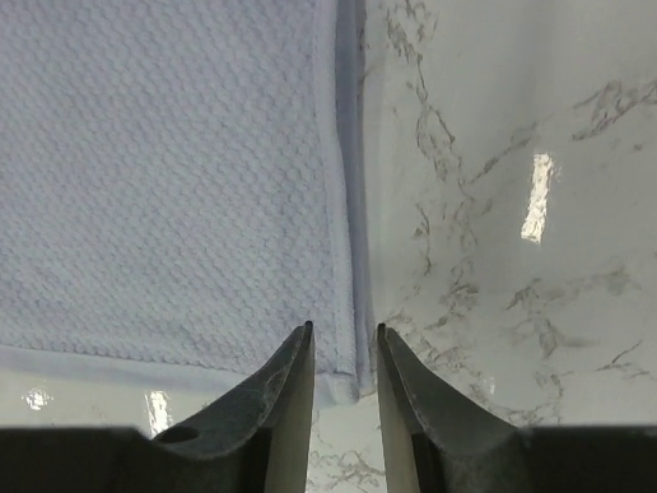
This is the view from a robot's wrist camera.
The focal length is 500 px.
[request] How far off is the towel at 136,153 from whoever took this picture in cm? A rough figure will do.
[reply] 19cm
[request] Tell me the distance between the camera and the spot at pixel 422,315. [cm] A rough figure will do.
[reply] 17cm
[request] Give the depth of the spot at pixel 63,14 relative to the camera. [cm] A rough figure will do.
[reply] 18cm
[request] Let me know the depth of the spot at pixel 588,97. [cm] A rough figure will do.
[reply] 14cm
[request] Distance of the spot at pixel 197,292 from the lens in cm? A rough figure will do.
[reply] 20cm
[request] Now find how far the spot at pixel 63,14 is from the towel at 136,153. [cm] A rough figure will do.
[reply] 5cm
[request] is the camera less than 16cm away from the spot at pixel 155,432
(Y/N)
[reply] N
[request] Work out how far the spot at pixel 129,408 is from the camera's viewpoint. [cm] A rough figure will do.
[reply] 23cm
